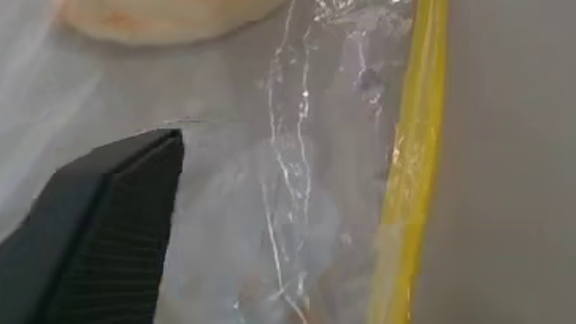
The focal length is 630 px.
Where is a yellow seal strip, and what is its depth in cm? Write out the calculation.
Pixel: (418, 137)
Endpoints: (392, 161), (435, 166)
Span in the image = sqrt((435 - 392)**2 + (166 - 161)**2) = 43 px
Actual span ~ 1.0 cm
Depth = focal length * actual span / span in the image = 630 * 1.0 / 43 = 14.7 cm
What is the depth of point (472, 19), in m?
0.187
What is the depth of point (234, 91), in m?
0.178
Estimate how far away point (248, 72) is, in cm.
18.3
